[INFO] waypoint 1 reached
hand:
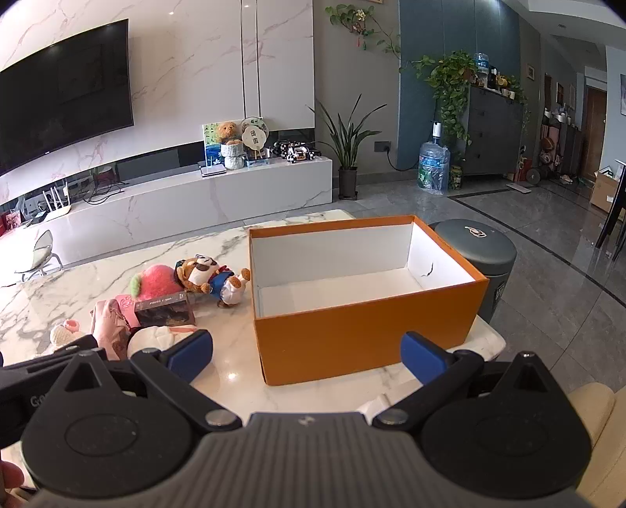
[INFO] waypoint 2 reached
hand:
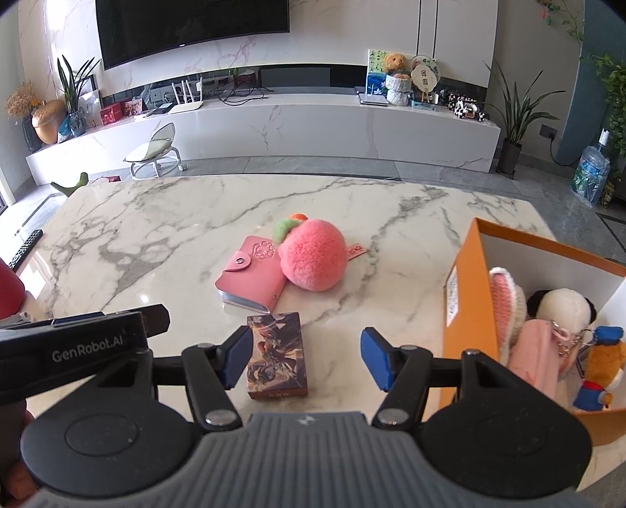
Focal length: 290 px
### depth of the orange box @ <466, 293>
0.26 meters

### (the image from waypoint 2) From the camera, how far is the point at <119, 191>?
0.55 meters

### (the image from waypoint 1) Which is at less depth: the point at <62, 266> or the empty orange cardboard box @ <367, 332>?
the empty orange cardboard box @ <367, 332>

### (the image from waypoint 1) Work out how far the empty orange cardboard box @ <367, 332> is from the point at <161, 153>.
1.76 meters

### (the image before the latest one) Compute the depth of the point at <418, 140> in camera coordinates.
2.25 meters

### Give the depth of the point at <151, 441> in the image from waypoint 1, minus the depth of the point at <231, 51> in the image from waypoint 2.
-1.24 meters

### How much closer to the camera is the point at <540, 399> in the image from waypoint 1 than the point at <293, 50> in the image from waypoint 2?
1.23 meters

